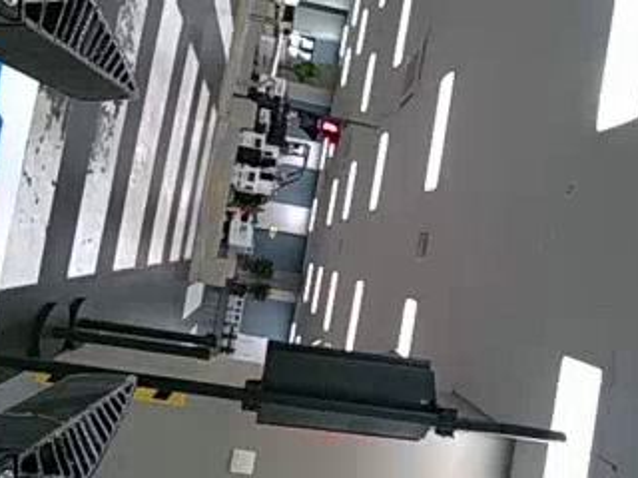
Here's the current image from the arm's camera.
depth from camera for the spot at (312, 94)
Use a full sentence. The depth of the spot at (312, 94) is 1075 cm.
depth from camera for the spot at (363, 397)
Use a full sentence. The depth of the spot at (363, 397) is 171 cm.
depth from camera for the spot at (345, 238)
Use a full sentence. The depth of the spot at (345, 238) is 853 cm.
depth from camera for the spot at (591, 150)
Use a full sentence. The depth of the spot at (591, 150) is 232 cm.
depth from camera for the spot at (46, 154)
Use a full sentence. The depth of the spot at (46, 154) is 193 cm.
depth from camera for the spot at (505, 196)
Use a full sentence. The depth of the spot at (505, 196) is 306 cm.
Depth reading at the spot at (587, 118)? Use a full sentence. The spot at (587, 118) sits 239 cm from the camera.
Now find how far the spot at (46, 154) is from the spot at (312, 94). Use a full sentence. A straight line from the spot at (312, 94) to the spot at (46, 154) would be 945 cm long.
